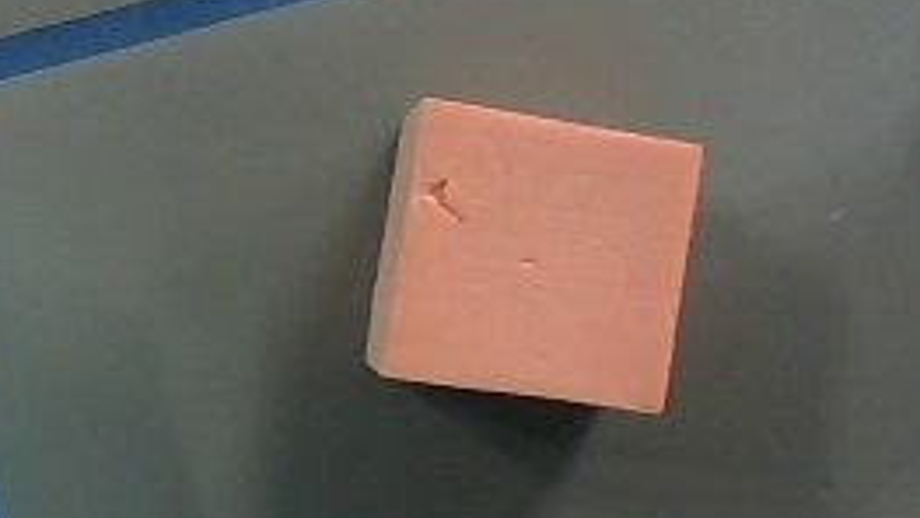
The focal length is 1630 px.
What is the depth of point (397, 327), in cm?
34.6
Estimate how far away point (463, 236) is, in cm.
34.8
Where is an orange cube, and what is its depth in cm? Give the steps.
Location: (533, 239)
Opposite edges: (387, 234), (681, 278)
Size in the image = sqrt((681 - 387)^2 + (278 - 234)^2) = 297 px
Real size ≈ 6.4 cm
Distance = focal length * real size / size in the image = 1630 * 6.4 / 297 = 35.1 cm
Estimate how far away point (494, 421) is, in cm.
40.8
